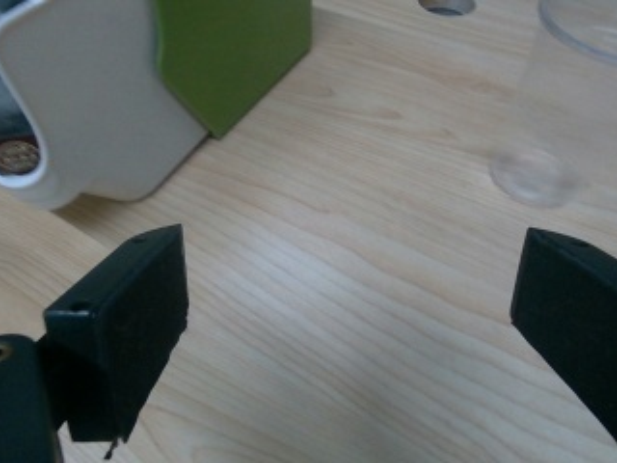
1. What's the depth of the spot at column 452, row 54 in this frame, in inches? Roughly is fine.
13
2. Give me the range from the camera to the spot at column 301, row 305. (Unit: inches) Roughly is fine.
8
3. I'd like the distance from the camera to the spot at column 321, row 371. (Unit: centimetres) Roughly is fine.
18
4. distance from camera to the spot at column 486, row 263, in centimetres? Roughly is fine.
21
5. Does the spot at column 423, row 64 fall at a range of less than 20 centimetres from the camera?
No
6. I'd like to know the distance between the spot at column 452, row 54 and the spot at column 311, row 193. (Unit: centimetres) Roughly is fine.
18
